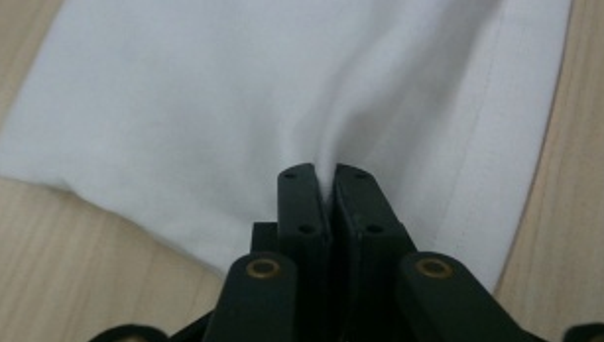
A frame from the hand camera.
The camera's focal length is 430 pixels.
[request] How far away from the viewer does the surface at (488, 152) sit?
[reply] 0.103 meters.
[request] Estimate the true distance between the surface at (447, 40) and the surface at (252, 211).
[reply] 0.073 meters.
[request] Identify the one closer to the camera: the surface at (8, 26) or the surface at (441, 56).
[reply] The surface at (441, 56).
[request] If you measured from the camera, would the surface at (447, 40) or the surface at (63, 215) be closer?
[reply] The surface at (447, 40).
